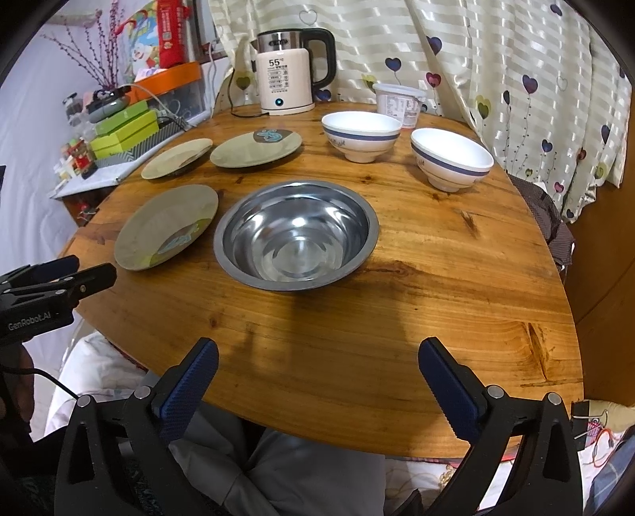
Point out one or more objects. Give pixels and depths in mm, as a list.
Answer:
- cream electric kettle (283,74): 437 mm
- white plastic tub (399,101): 379 mm
- steel bowl (296,234): 226 mm

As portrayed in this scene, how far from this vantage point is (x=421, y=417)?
0.125 meters

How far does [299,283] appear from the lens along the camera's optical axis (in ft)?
0.483

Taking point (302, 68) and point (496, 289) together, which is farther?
point (302, 68)

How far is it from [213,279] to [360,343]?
13.7cm

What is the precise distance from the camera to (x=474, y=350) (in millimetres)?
149

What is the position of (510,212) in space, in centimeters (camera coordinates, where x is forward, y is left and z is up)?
(25.3, -26.9, 7.9)

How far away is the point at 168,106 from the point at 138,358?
2.649ft

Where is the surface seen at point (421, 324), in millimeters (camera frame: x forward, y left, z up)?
(168, -78, -42)

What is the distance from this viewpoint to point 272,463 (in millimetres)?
193

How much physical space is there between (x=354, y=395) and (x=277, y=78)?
62.8cm

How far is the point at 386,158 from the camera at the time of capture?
0.335m

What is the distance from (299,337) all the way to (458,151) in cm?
31.6

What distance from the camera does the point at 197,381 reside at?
0.081m

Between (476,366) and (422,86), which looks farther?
(422,86)

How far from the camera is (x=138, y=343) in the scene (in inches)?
6.51

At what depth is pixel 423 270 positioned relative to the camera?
7.85 inches

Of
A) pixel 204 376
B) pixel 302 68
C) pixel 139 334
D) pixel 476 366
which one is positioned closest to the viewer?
pixel 204 376
